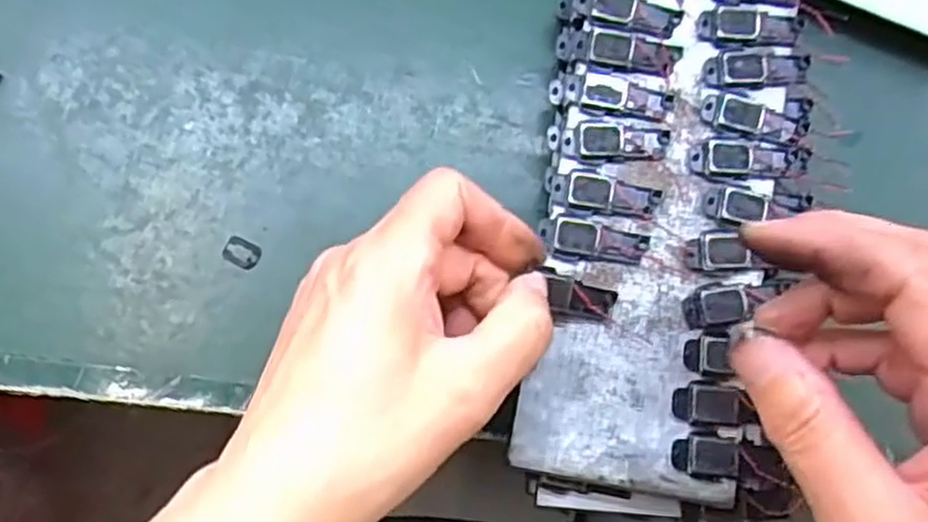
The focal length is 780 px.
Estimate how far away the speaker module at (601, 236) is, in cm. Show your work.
Edges: (539, 228), (648, 249)
True size ≈ 4.1 cm
Size in the image = √((648 - 539)² + (249 - 228)²) = 111 px
Distance from the camera = focal length × true size / size in the image = 780 × 4.1 / 111 = 28.8 cm
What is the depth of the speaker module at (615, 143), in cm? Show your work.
Edges: (561, 139), (669, 143)
True size ≈ 4.0 cm
Size in the image = √((669 - 561)² + (143 - 139)²) = 108 px
Distance from the camera = focal length × true size / size in the image = 780 × 4.0 / 108 = 28.9 cm
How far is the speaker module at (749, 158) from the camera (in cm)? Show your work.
Edges: (688, 157), (809, 161)
True size ≈ 4.5 cm
Size in the image = √((809 - 688)² + (161 - 157)²) = 121 px
Distance from the camera = focal length × true size / size in the image = 780 × 4.5 / 121 = 29.0 cm
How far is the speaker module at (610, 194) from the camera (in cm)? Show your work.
Edges: (545, 182), (659, 205)
True size ≈ 4.3 cm
Size in the image = √((659 - 545)² + (205 - 182)²) = 116 px
Distance from the camera = focal length × true size / size in the image = 780 × 4.3 / 116 = 28.9 cm
